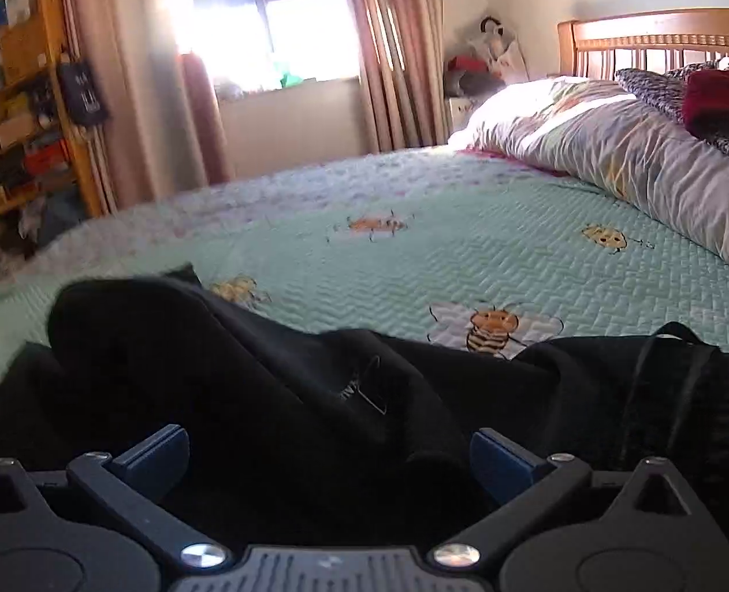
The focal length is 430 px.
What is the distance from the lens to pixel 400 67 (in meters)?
2.21

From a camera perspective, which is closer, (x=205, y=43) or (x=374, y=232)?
(x=374, y=232)

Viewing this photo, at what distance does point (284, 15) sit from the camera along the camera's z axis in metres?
2.44

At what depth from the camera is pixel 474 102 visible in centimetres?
206.9

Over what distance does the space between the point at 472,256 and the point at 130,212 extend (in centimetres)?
134.4

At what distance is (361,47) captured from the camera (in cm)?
215.1

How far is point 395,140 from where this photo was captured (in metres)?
2.37

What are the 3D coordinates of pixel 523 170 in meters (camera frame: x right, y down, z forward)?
(0.435, -0.345, 1.099)

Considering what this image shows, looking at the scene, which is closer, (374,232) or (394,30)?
(374,232)

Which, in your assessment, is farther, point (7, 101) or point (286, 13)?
point (286, 13)

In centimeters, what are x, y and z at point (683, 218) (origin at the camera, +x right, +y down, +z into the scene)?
(50.4, -13.1, 54.2)

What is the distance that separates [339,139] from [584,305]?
2.22 meters

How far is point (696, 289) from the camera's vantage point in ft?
1.42

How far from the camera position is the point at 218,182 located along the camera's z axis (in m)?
2.26

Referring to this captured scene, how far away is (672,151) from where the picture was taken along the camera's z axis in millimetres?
565

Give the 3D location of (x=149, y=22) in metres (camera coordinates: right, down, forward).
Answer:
(-1.146, -1.556, 1.853)

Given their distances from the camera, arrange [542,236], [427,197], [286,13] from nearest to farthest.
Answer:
[542,236] → [427,197] → [286,13]

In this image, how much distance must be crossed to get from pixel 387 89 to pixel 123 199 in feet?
5.24

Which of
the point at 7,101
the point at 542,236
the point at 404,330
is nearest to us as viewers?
the point at 404,330

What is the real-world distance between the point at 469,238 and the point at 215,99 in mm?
2026

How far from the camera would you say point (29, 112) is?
167.5 centimetres

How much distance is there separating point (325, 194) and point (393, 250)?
50.6 cm

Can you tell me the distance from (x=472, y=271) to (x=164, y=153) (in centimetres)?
213.4
